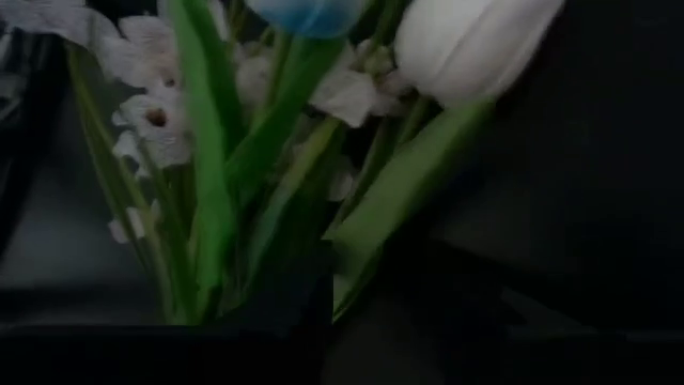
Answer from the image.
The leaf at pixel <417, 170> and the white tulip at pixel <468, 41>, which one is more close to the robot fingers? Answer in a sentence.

Between the leaf at pixel <417, 170> and the white tulip at pixel <468, 41>, the closer to the fingers is the leaf.

